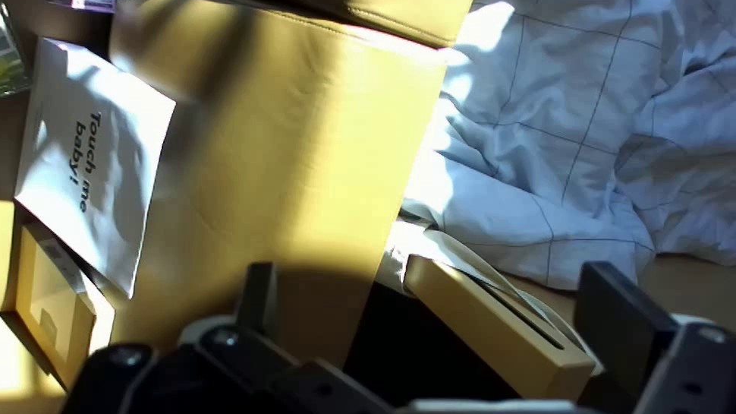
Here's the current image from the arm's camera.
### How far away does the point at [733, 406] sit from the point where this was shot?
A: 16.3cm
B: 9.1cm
B

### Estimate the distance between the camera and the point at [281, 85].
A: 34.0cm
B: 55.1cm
B

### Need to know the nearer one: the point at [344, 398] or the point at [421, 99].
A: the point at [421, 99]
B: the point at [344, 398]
B

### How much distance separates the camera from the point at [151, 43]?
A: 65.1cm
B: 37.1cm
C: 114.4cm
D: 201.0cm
A

